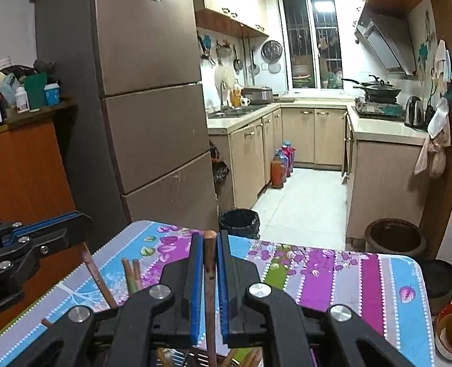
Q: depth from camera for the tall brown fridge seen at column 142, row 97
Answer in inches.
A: 33.8in
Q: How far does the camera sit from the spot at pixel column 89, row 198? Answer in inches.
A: 39.6in
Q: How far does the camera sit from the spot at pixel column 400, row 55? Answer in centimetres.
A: 142.5cm
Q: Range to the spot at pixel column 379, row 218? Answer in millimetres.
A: 1430mm
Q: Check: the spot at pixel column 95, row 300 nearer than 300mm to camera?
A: no
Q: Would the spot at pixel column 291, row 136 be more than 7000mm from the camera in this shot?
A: no
